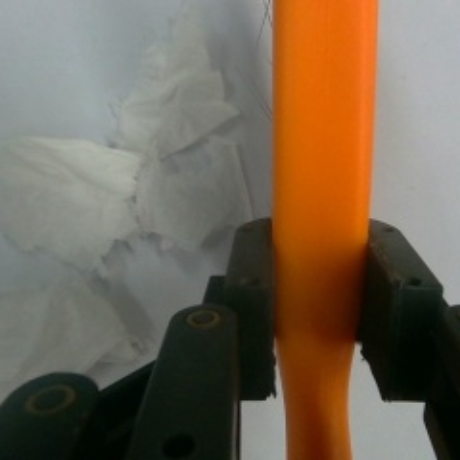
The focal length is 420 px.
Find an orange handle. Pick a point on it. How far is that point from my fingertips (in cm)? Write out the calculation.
Where the fingertips would meet: pixel (310, 253), depth ~ 11.2 cm
Orange handle: pixel (324, 43), depth ~ 8.1 cm
Ahead = object depth - fingertip depth = 8.1 - 11.2 = -3.1 cm
Right of the fingertips ~ 0.0 cm
Down from the fingertips ~ -4.3 cm
Distance = sqrt(ahead**2 + right**2 + down**2) = sqrt((-3.1)**2 + 0.0**2 + (-4.3)**2) = 5.3 cm
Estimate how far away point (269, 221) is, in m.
0.116
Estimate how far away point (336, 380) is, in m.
0.096
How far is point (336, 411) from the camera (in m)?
0.099
